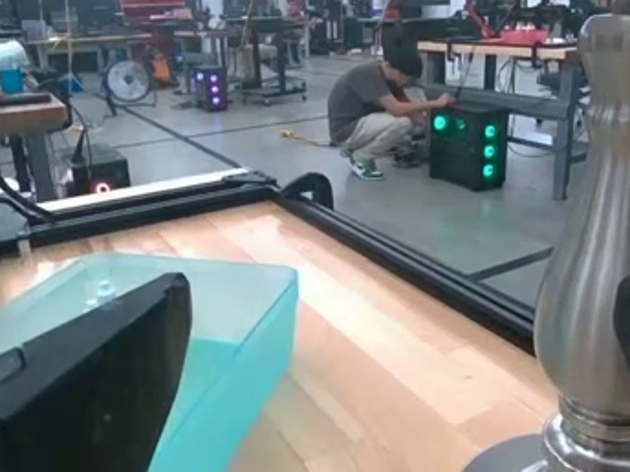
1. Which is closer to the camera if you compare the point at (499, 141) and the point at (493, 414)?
The point at (493, 414).
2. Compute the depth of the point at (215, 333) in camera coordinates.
487 millimetres.
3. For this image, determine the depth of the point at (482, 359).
442 millimetres.
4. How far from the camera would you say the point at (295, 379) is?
435 millimetres.
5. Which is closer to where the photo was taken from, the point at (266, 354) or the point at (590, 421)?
The point at (590, 421).
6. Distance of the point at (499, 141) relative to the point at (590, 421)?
3676 millimetres.
